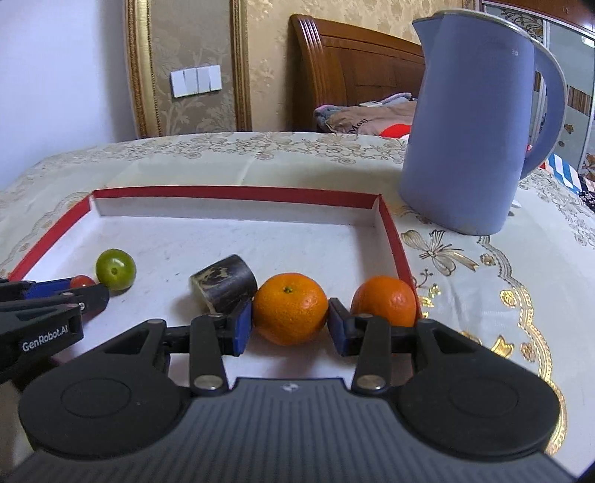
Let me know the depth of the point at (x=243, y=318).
That's 0.11 meters.
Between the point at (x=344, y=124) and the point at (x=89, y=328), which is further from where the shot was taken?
The farther one is the point at (x=344, y=124).
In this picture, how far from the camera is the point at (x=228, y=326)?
Maybe 0.10 meters.
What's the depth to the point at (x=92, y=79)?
Around 0.62 meters.
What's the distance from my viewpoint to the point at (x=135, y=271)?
Roughly 0.19 meters.
